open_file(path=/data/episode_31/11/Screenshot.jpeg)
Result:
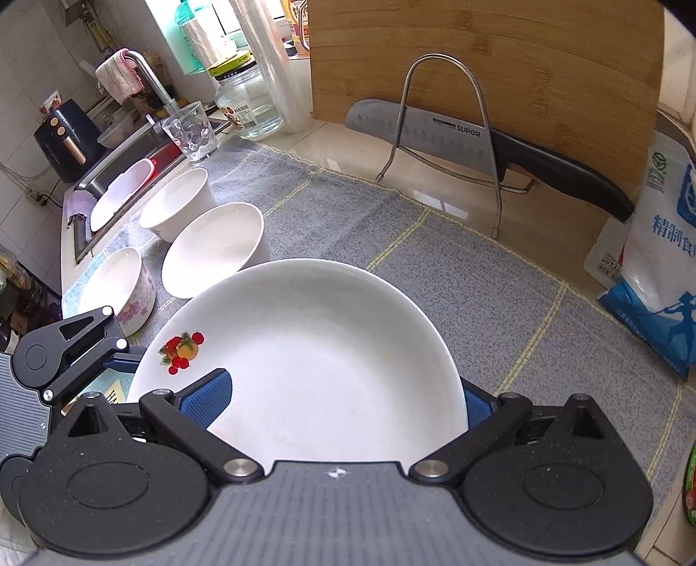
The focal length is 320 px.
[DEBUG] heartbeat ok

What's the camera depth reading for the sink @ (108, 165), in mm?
867mm

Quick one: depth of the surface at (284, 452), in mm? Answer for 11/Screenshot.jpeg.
140mm

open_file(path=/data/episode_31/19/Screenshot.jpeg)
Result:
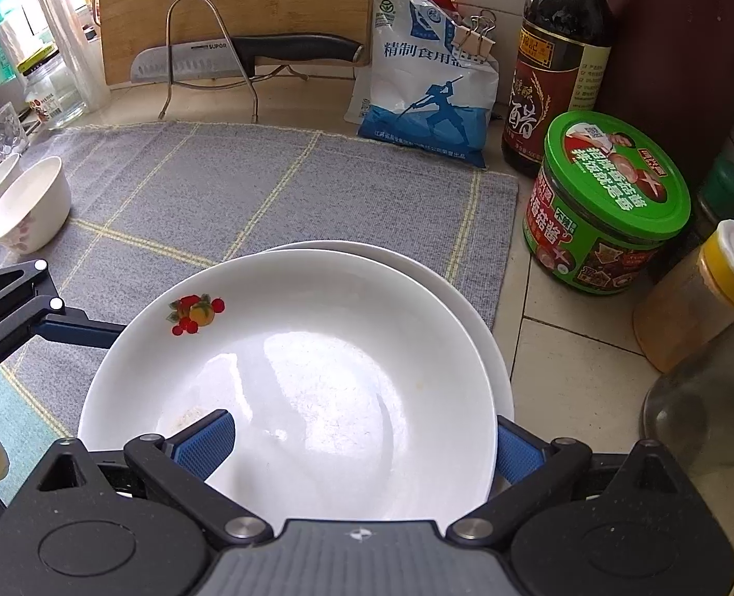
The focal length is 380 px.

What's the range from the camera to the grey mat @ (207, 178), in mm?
309mm

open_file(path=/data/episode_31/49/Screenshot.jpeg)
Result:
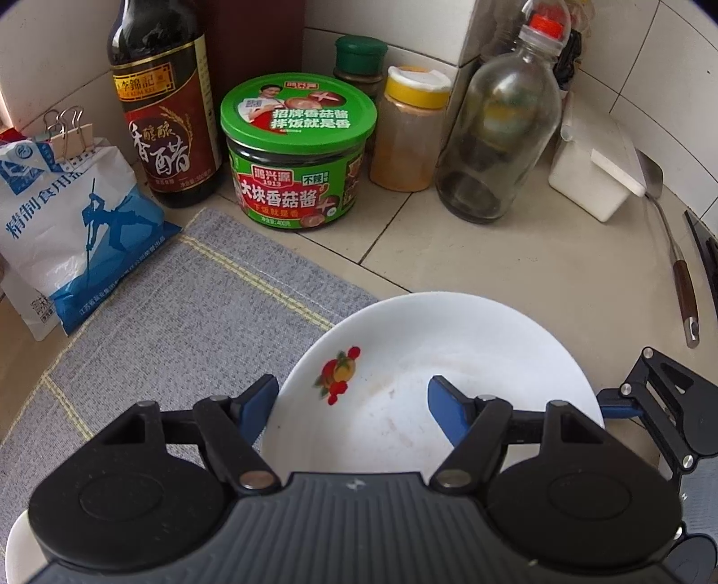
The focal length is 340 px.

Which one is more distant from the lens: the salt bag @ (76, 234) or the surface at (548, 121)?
the surface at (548, 121)

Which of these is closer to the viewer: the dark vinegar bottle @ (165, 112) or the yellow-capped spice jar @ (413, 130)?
the dark vinegar bottle

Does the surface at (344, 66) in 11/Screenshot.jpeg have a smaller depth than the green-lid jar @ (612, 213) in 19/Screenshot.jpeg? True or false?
false

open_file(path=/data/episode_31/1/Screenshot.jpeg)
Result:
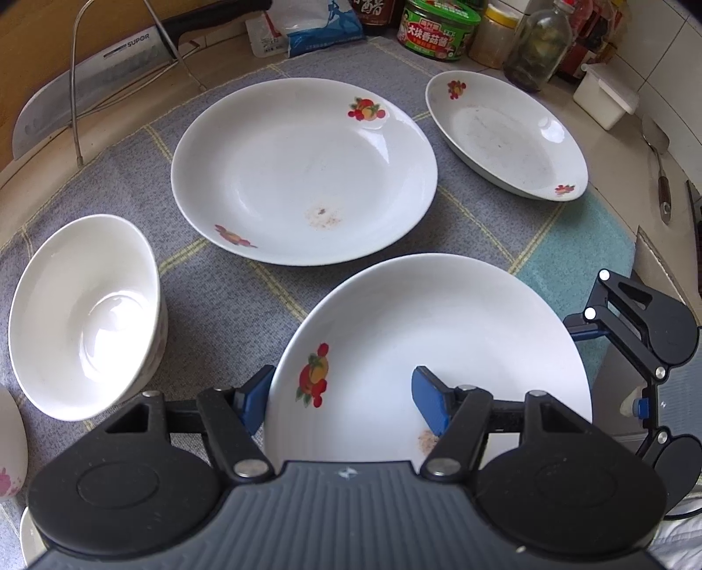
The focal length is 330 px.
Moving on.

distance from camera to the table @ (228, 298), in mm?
190mm

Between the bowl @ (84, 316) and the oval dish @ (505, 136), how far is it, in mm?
396mm

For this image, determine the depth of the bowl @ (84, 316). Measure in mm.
161mm

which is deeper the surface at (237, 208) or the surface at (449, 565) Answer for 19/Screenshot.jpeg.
the surface at (237, 208)

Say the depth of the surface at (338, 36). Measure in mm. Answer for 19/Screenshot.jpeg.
280mm

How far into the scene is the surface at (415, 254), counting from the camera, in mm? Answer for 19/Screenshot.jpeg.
250mm

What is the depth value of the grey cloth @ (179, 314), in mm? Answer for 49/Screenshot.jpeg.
188mm

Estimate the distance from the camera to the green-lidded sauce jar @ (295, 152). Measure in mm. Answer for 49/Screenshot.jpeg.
171mm

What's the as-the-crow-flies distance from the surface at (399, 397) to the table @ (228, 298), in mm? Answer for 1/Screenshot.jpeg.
115mm

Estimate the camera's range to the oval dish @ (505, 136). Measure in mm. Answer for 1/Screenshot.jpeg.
280mm

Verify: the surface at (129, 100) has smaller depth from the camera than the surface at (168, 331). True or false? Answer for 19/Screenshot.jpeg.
false

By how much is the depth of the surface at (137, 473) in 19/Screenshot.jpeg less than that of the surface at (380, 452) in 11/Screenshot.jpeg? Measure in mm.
56mm

